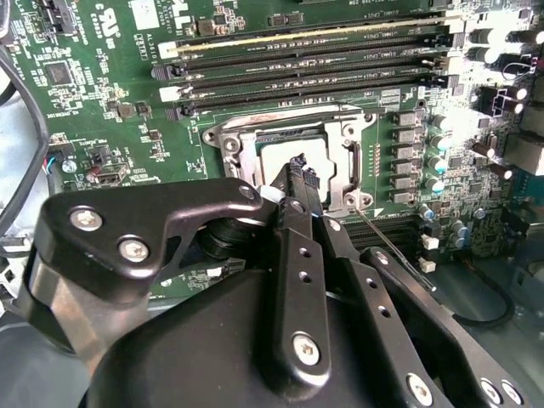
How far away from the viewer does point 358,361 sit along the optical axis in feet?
0.25

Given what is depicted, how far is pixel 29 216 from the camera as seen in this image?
23.0 cm

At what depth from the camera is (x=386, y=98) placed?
7.65 inches

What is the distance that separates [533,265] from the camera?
206mm

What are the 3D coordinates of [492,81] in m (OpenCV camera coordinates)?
(0.129, -0.071, 0.194)

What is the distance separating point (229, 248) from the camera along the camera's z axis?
11.2 centimetres

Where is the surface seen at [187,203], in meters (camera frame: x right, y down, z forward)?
(-0.023, 0.000, 0.094)

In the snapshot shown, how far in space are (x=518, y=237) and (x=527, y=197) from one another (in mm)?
30

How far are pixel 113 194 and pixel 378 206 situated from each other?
0.597ft

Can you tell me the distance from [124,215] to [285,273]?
41mm

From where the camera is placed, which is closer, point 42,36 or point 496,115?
point 42,36

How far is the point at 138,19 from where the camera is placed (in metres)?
0.17

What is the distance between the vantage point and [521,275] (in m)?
0.21

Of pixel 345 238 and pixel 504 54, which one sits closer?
pixel 345 238

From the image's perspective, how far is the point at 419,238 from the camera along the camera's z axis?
228mm

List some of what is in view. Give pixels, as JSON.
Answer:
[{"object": "thin locking lever", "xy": [392, 246]}]

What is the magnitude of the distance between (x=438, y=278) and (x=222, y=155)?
0.18m

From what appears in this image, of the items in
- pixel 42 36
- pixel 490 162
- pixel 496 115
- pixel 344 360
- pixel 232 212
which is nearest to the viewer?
pixel 344 360
